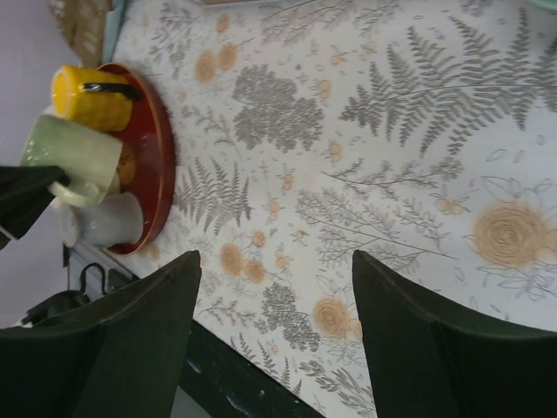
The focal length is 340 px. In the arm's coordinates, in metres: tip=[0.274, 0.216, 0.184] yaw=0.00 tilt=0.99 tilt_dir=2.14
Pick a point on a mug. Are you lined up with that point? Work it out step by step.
Mug: pixel (85, 152)
Going straight down, the gripper lands at: (411, 221)
Gap right in the image ~ -0.316 m
Gap up in the image ~ 0.066 m
Image right, in the arm's axes = (cos(yaw), sin(yaw)) = (cos(0.00), sin(0.00)) = (1.000, 0.000)
Image up, in the arm's axes = (-sin(yaw), cos(yaw)) = (0.000, 1.000)
Move = gap right * image right + gap up * image up = -0.316 * (1.000, 0.000) + 0.066 * (0.000, 1.000) = (-0.316, 0.066) m
New position = tip + move = (0.274, 0.216) + (-0.316, 0.066) = (-0.042, 0.282) m
Distance to move = sqrt((-0.316)**2 + 0.066**2) = 0.323 m
Lined up (within 0.02 m)? 0.323 >= 0.02, so no
